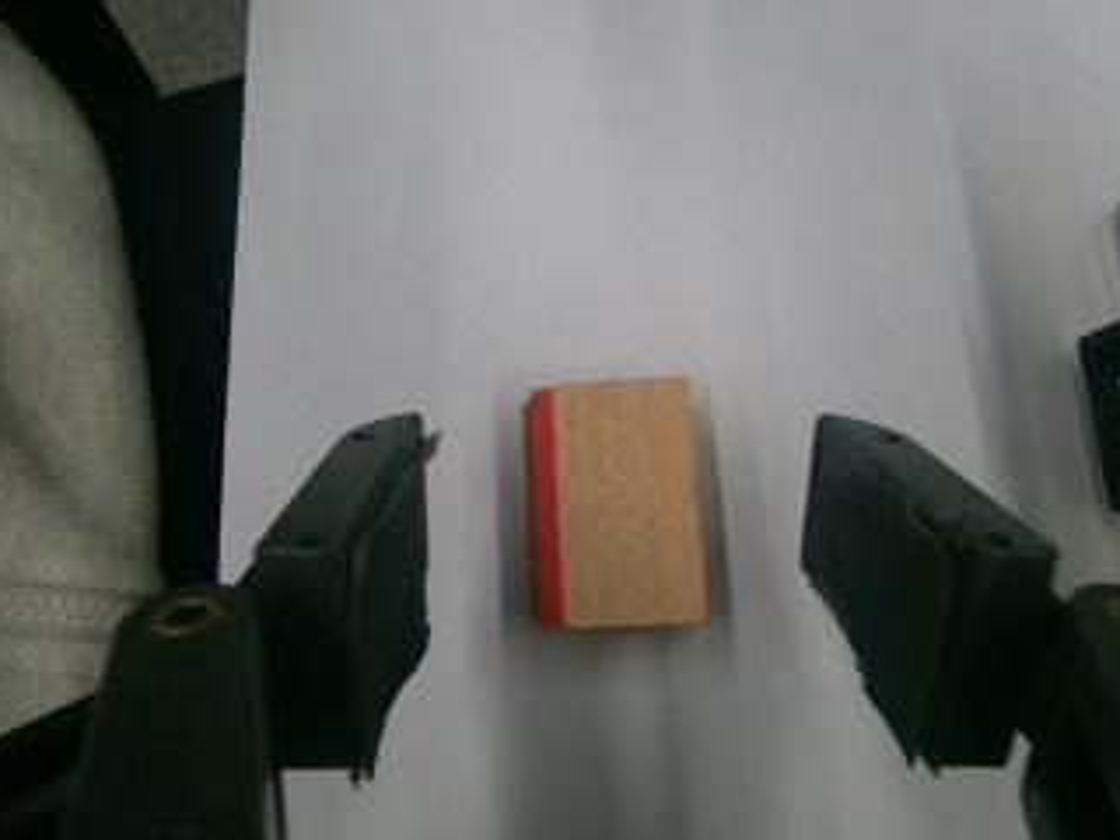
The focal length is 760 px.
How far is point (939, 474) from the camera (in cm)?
7.8
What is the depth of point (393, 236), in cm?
13.9
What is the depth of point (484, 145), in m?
0.141
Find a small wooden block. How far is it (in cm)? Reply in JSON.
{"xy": [621, 505], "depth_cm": 10.8}
